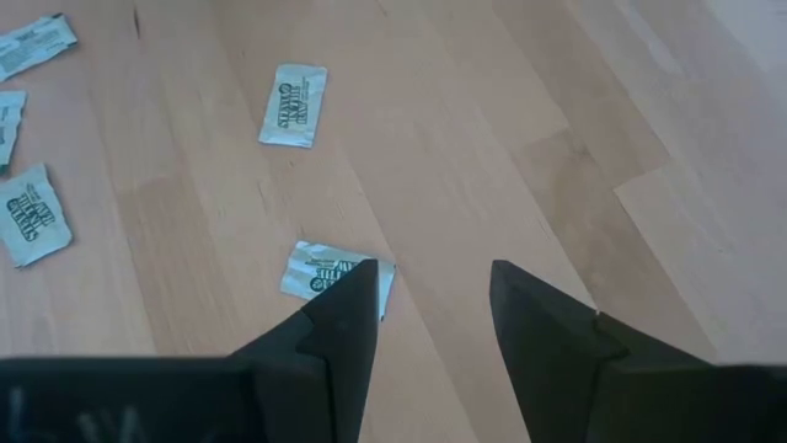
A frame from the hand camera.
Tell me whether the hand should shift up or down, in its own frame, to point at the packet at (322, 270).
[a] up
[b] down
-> [b] down
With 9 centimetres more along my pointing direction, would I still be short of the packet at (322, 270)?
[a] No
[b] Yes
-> [b] Yes
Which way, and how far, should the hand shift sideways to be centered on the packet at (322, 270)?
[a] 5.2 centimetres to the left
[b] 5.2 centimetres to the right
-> [a] 5.2 centimetres to the left
